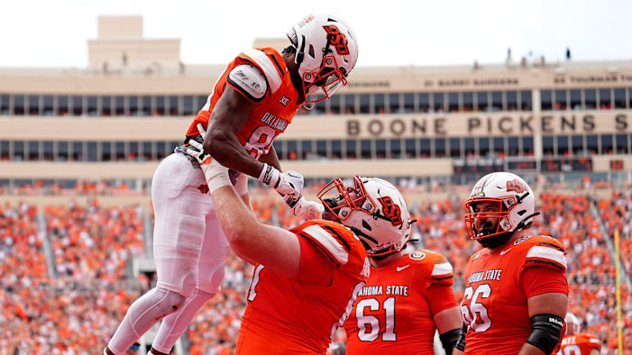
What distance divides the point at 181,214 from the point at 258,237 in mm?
2453

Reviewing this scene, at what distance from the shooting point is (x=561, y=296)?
9.97 metres

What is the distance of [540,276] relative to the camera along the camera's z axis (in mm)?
10123

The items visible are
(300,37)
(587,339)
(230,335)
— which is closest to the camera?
(300,37)

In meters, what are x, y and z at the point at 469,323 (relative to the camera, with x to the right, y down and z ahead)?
(1.09, 1.05, 11.00)

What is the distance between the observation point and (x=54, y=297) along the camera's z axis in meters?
54.2

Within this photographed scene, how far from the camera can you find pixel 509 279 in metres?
10.5

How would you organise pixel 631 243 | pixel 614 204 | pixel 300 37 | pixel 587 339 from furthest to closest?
1. pixel 614 204
2. pixel 631 243
3. pixel 587 339
4. pixel 300 37

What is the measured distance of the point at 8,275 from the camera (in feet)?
195

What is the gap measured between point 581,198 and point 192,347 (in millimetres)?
33452

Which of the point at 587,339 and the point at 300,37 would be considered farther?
the point at 587,339

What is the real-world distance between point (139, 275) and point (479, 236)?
50.7 metres

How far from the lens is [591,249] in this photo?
6292 cm

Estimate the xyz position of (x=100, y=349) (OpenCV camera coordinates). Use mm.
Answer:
(-6362, 5071, 45539)

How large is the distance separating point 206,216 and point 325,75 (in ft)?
4.15

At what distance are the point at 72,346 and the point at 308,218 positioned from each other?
123 feet

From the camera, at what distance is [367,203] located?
33.1ft

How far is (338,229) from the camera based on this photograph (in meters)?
8.34

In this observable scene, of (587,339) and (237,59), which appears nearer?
(237,59)

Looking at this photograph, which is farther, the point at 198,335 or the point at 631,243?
the point at 631,243

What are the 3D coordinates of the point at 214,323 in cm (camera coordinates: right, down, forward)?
(-329, 470, 4978)

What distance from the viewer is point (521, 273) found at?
1036 cm

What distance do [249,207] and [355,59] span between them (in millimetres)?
1825
